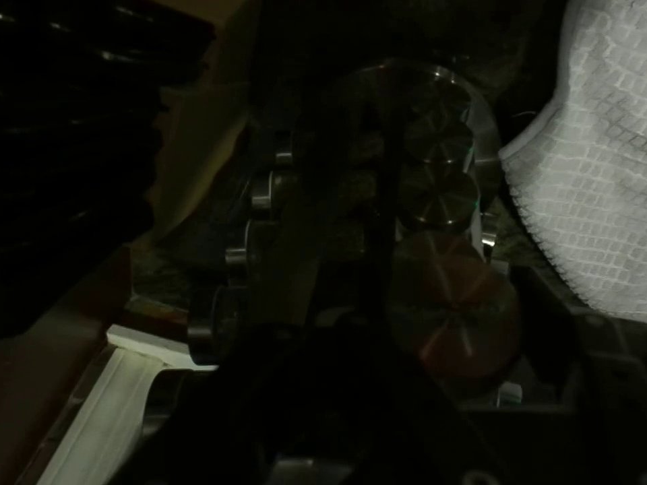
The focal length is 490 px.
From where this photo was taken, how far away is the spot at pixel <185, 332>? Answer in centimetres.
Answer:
63.6
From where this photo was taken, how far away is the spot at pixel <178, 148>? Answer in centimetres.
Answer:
27.5
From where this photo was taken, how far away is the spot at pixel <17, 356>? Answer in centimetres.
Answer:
44.3
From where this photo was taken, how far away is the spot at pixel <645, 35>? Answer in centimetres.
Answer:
35.2
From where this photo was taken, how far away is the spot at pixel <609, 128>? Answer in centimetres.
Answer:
39.6
